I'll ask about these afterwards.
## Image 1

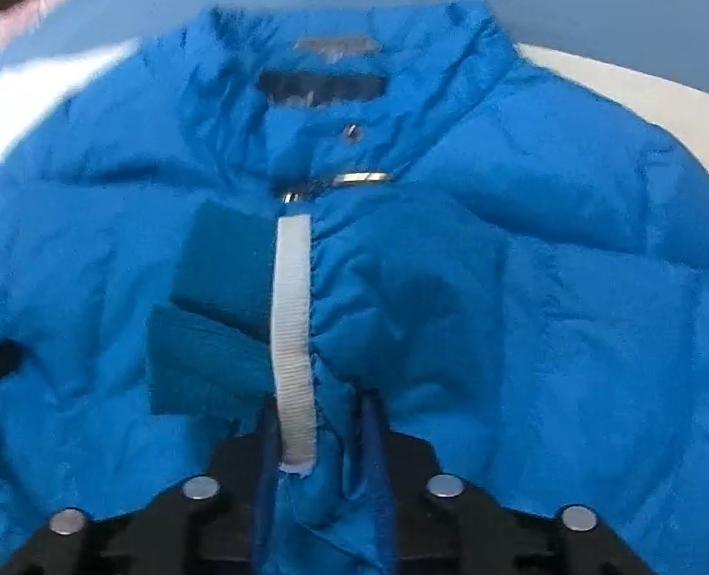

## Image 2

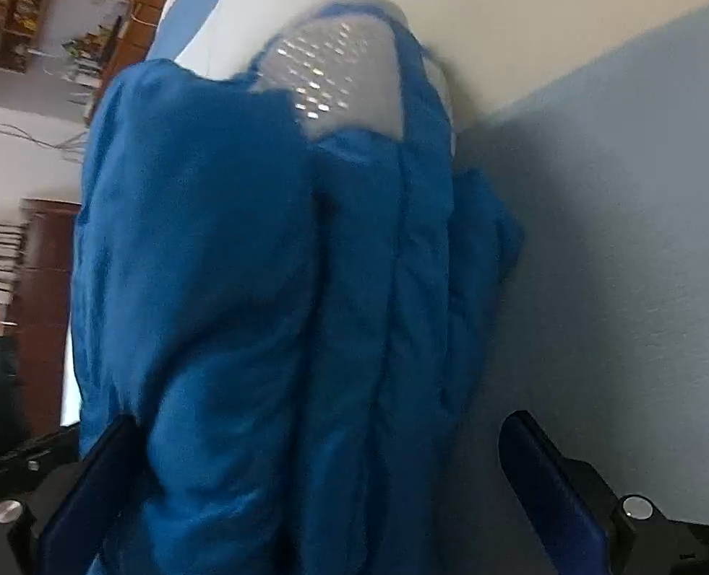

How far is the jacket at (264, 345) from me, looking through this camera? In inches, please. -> It's roughly 3.3 inches from the lens.
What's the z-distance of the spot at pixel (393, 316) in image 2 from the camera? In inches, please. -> About 3.8 inches from the camera.
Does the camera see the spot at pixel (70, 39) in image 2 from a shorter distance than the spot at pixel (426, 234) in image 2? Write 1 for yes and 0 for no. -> 0
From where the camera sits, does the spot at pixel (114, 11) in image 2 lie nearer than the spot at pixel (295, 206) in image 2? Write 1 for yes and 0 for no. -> 0
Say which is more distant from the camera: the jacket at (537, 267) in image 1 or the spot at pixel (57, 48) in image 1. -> The spot at pixel (57, 48) in image 1 sits farther back.
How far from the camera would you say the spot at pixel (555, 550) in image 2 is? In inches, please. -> I'd say 2.9 inches.
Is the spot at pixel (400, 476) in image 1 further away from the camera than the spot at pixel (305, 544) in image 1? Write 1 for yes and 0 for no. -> 0
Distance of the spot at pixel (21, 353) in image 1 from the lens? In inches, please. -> Estimated at 6.2 inches.
